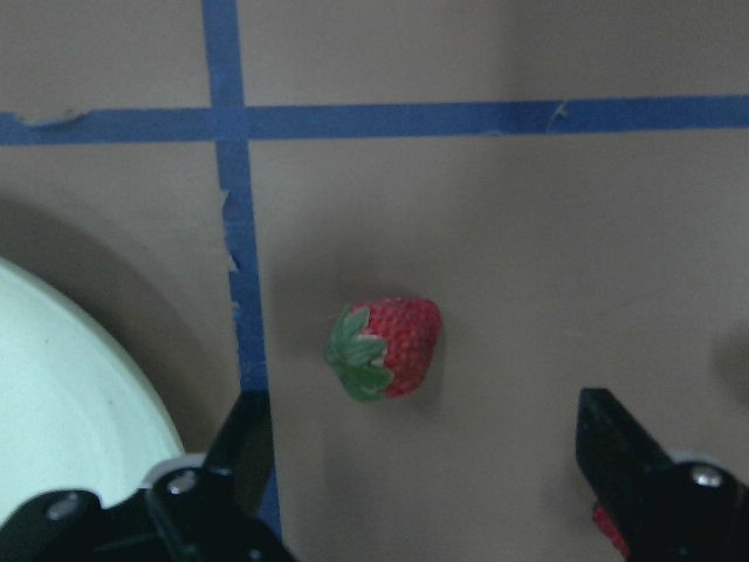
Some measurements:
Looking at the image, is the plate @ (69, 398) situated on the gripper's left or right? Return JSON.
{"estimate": "left"}
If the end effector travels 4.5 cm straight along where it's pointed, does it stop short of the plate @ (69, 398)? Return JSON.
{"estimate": false}
